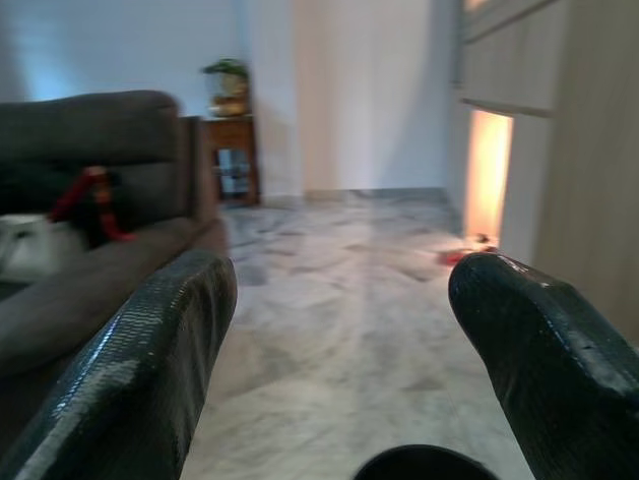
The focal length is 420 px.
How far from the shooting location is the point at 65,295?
826mm

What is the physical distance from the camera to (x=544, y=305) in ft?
0.229

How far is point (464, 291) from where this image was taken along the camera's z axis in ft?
0.319

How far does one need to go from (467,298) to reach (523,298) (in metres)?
0.022

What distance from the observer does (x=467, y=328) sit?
100mm

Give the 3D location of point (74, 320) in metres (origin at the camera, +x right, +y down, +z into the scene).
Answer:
(-0.482, 0.159, 0.814)

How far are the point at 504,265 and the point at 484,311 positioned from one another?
1.0cm

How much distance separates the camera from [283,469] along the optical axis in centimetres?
101.6

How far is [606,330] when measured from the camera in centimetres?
6.5

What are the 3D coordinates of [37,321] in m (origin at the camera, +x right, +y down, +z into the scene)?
(-0.544, 0.158, 0.797)

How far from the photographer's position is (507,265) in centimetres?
8.6

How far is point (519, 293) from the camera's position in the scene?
0.075 meters

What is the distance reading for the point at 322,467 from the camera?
39.97 inches

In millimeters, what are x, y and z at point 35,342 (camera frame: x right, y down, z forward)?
(-545, 195, 792)
